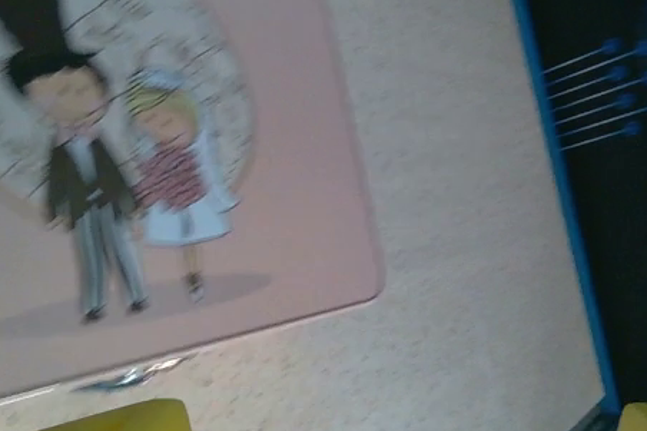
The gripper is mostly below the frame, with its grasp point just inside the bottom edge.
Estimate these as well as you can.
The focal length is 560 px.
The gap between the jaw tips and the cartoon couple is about 0.154 m.
